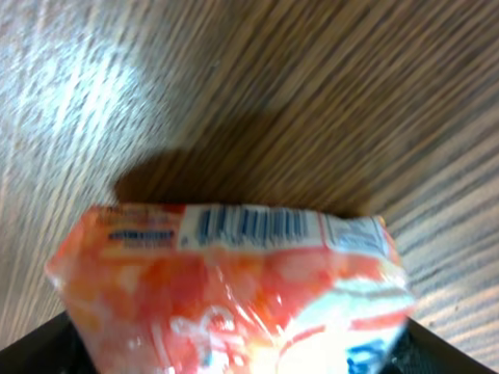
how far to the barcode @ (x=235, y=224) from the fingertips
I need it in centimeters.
3.3cm.
